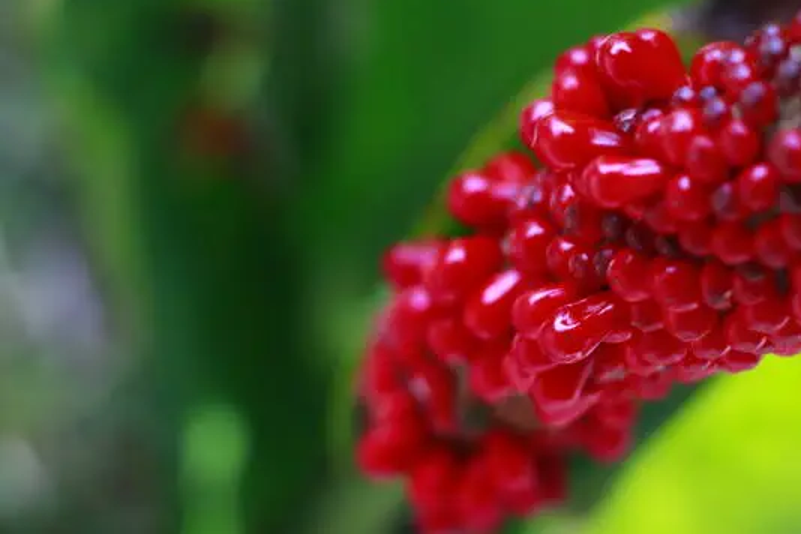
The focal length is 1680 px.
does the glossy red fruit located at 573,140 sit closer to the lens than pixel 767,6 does Yes
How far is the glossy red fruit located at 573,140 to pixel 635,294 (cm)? Approximately 2.0 centimetres
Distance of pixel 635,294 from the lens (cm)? Approximately 19.9 centimetres
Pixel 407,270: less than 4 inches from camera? No
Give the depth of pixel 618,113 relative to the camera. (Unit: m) Approximately 0.211 metres
